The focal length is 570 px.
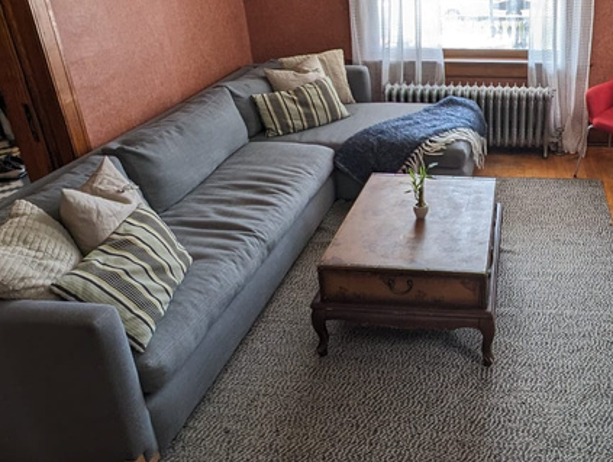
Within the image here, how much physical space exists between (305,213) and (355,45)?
1701 mm

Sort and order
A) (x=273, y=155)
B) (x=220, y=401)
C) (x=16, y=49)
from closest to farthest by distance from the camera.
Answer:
1. (x=220, y=401)
2. (x=16, y=49)
3. (x=273, y=155)

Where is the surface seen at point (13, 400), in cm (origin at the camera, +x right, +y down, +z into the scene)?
(-82, 49, 215)

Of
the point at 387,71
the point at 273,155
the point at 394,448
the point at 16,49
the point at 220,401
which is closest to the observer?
the point at 394,448

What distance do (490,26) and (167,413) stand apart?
3255mm

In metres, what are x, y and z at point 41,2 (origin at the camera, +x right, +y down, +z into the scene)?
(-1.11, -1.05, 2.90)

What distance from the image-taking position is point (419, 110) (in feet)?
12.4

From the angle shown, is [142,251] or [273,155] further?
[273,155]

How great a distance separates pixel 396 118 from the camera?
373cm

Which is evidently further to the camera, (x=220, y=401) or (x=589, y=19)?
(x=589, y=19)

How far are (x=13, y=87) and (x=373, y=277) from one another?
1.90 m

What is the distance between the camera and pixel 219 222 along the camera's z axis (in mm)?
2856

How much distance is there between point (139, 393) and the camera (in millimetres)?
2064

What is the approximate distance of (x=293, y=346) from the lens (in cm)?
264

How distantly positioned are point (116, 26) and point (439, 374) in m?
2.48

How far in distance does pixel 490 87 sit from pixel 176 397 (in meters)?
2.89

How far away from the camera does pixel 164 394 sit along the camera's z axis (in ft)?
7.21

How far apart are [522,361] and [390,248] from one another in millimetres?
720

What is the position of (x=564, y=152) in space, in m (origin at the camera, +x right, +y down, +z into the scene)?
(1.95, -0.59, 3.95)

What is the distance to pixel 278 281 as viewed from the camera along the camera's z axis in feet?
9.87

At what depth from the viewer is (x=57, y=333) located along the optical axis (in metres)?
1.97

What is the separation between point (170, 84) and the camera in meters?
3.82

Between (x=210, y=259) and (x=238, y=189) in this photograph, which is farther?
(x=238, y=189)
